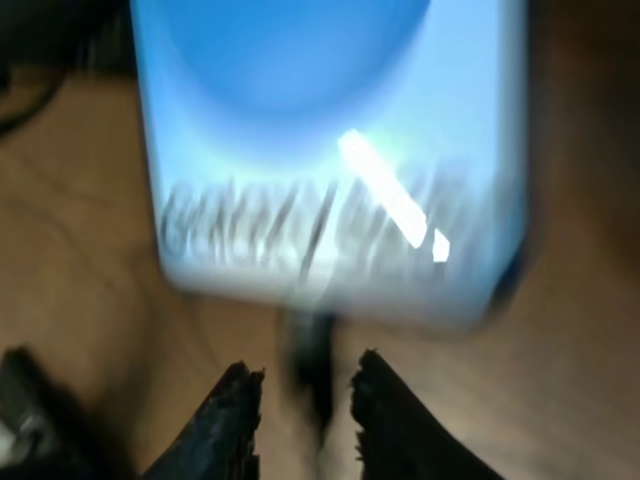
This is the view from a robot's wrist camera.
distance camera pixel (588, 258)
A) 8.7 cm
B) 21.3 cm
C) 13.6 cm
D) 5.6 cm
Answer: B
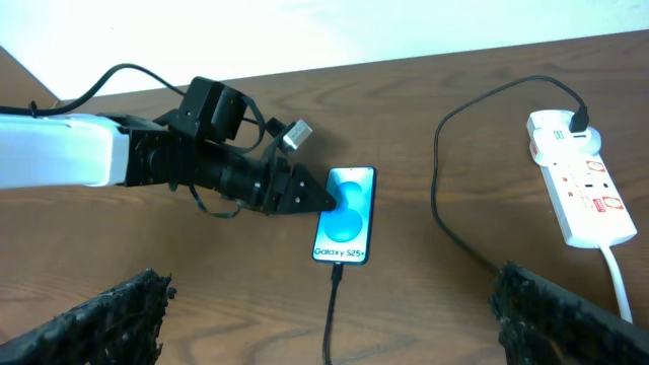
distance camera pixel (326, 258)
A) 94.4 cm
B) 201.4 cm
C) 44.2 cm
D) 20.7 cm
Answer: C
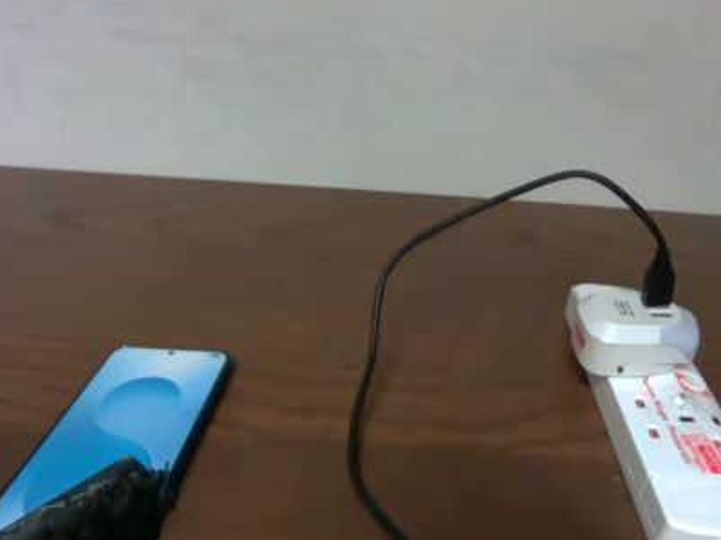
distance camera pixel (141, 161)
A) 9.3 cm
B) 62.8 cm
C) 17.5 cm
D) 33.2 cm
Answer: B
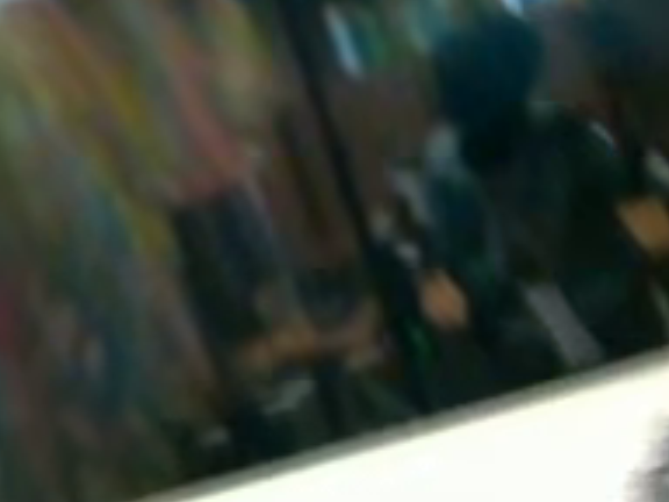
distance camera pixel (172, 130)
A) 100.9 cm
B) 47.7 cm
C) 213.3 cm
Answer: A
